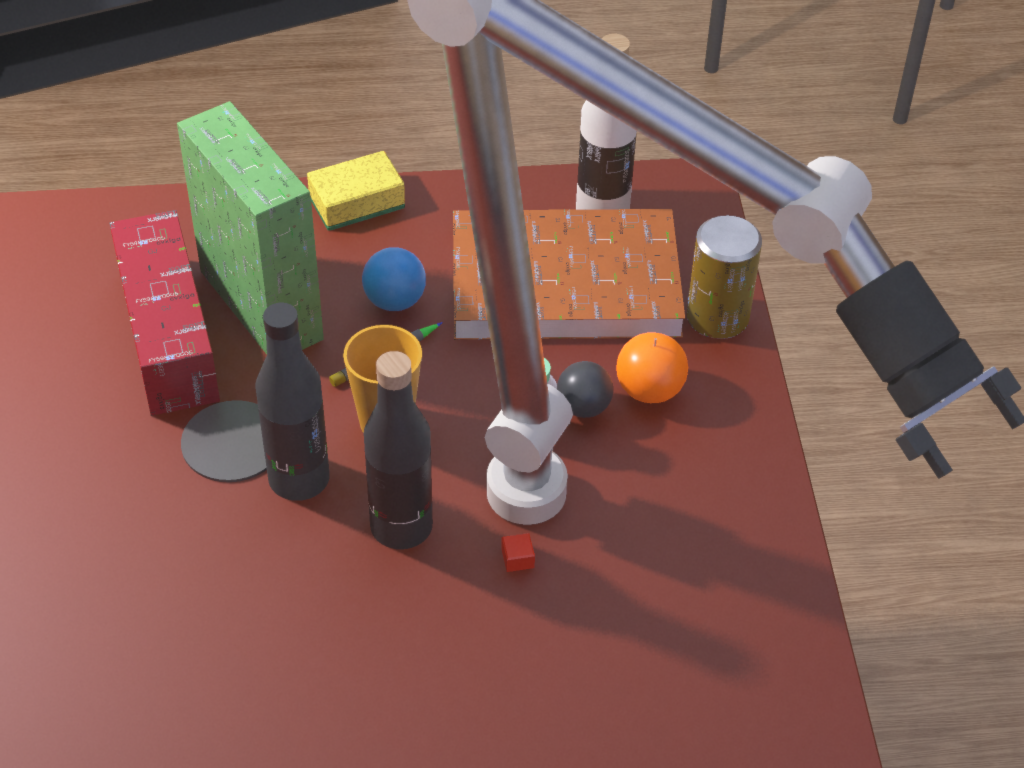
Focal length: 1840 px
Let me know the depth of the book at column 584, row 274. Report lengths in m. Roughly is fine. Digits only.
1.9

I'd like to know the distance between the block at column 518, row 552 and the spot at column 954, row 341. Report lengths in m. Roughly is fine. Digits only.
0.5

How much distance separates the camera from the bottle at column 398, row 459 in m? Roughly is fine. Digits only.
1.6

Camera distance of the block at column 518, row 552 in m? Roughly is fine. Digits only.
1.7

